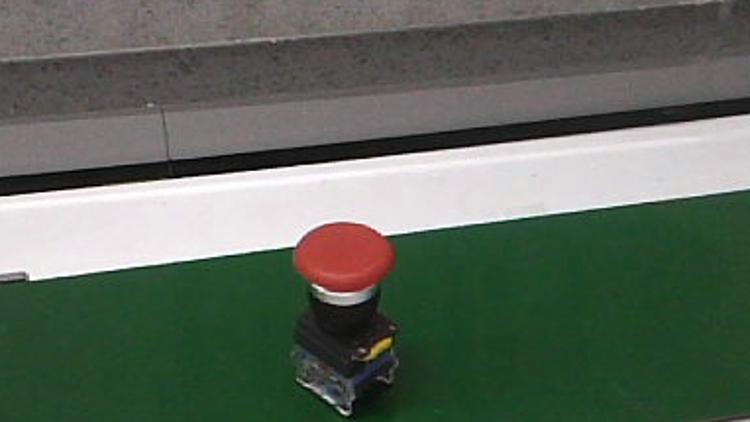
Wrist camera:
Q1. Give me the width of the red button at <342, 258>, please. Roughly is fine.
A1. 39mm.

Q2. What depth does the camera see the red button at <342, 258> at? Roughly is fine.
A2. 378mm.

